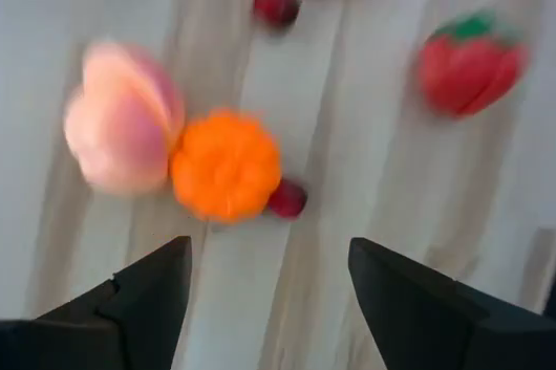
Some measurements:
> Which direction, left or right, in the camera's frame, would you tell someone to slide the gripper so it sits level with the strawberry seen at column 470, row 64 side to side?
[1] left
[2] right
[2] right
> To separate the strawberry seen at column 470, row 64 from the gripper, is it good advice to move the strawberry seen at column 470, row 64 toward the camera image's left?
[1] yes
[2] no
[2] no
